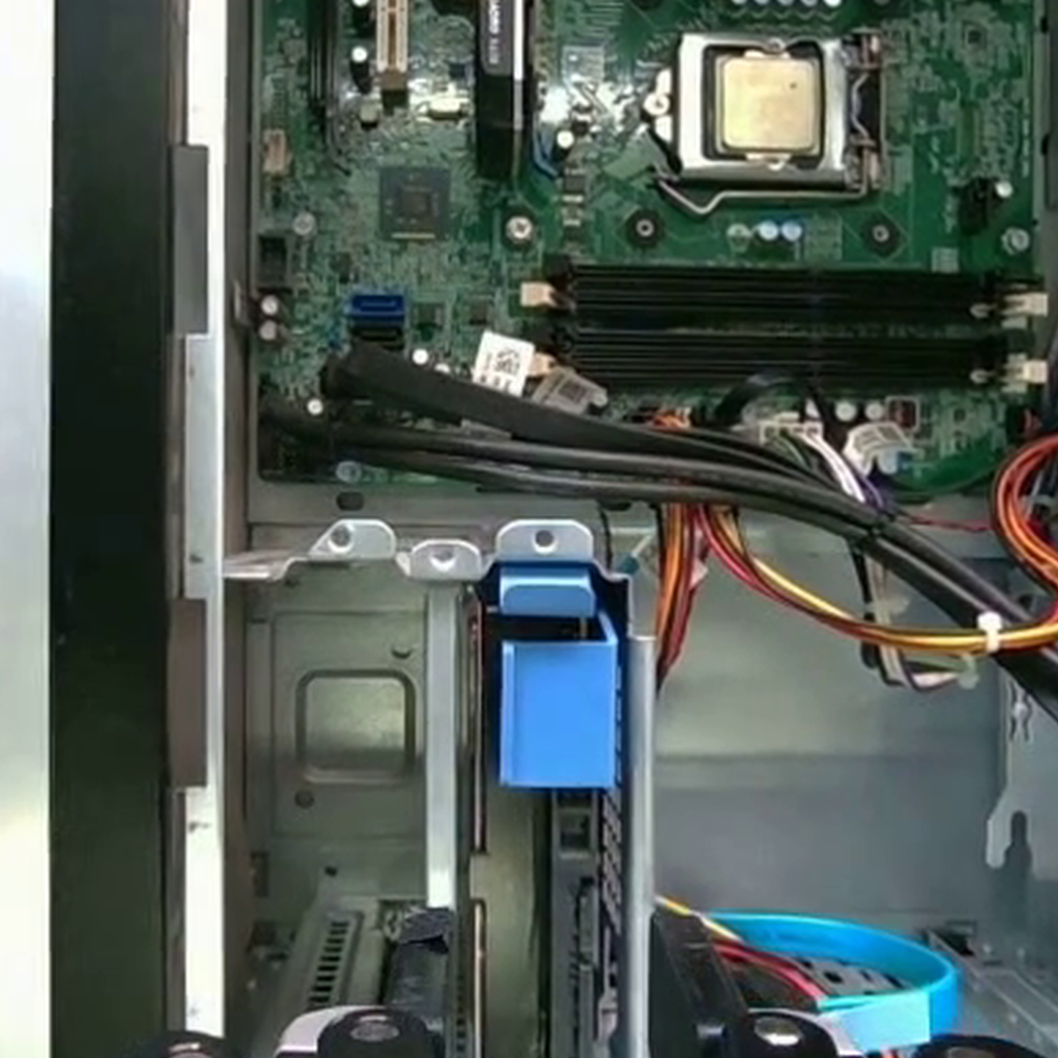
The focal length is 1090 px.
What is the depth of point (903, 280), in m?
0.332
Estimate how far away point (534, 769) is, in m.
0.192
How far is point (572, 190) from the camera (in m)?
0.331
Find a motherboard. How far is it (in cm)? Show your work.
Location: (635, 138)
Edge pixels: (261, 172), (1032, 172)
Span in the image = 1032 − 261 = 771 px
Real span ≈ 24.1 cm
Depth = focal length × real span ÷ span in the image = 1090 × 24.1 ÷ 771 = 34.1 cm
